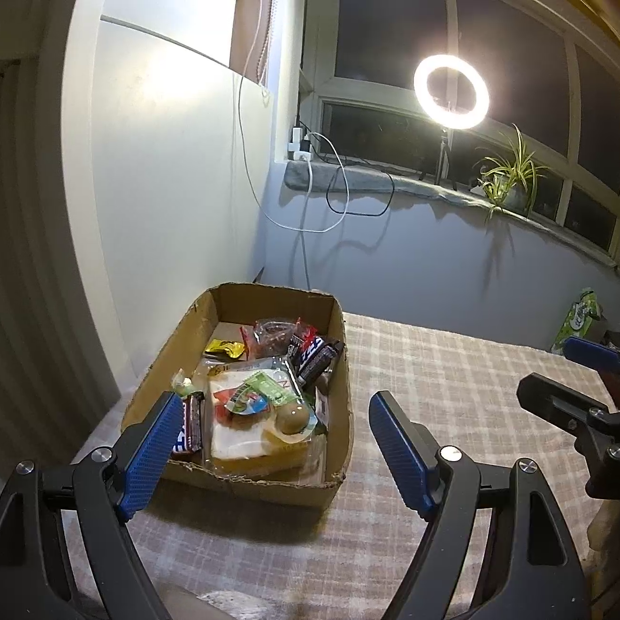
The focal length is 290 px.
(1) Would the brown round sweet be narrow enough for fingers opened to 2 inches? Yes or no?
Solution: Yes.
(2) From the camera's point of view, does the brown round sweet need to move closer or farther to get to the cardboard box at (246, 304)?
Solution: Farther.
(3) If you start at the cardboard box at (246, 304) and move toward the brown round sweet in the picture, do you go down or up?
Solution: Down.
